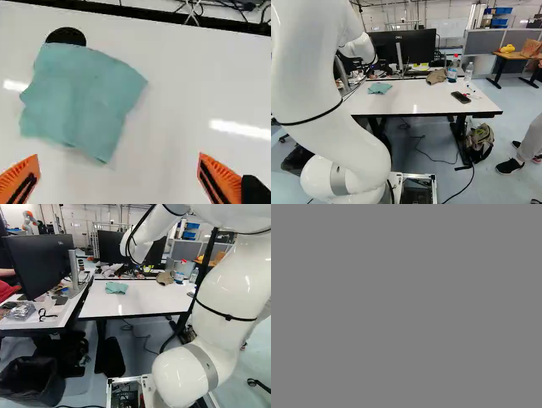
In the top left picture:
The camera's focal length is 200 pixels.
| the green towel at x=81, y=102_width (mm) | 196 |
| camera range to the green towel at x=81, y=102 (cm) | 35.5 |
